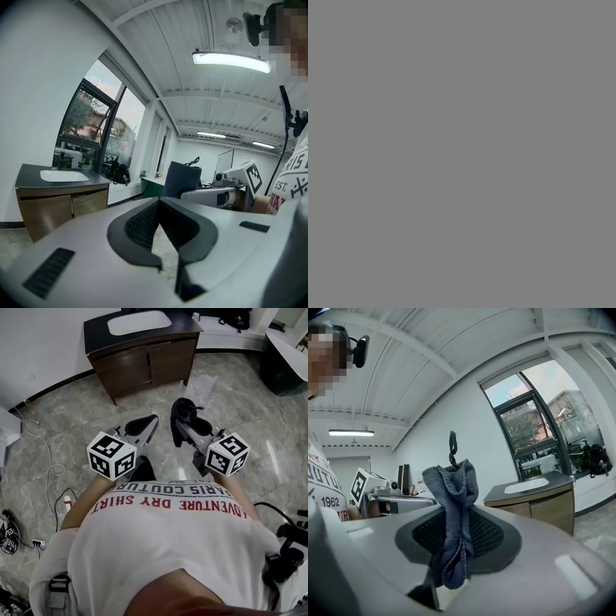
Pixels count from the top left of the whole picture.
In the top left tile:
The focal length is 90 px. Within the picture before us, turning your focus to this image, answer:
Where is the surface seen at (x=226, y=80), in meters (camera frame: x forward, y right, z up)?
(1.085, 1.271, 1.319)

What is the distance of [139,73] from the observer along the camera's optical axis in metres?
1.519

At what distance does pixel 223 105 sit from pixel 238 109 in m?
0.487

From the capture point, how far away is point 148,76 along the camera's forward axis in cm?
159.8

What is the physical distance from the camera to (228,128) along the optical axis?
2817 mm

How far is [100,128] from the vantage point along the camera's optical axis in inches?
59.39

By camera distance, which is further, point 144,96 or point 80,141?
point 144,96

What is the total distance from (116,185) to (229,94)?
313.9cm

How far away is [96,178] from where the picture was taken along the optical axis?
892 mm

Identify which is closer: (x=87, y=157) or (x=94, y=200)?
(x=94, y=200)

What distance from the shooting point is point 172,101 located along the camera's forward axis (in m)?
2.552

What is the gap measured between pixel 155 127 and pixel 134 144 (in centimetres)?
98.2

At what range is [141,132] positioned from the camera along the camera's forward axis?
228.7 centimetres

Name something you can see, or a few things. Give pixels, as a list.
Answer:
- sink [62,175]

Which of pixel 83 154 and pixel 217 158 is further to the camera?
pixel 217 158

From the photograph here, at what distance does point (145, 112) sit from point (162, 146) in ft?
5.836

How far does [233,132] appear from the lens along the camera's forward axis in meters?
2.755

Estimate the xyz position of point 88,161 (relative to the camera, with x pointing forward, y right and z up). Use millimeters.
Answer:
(1464, -1187, -137)
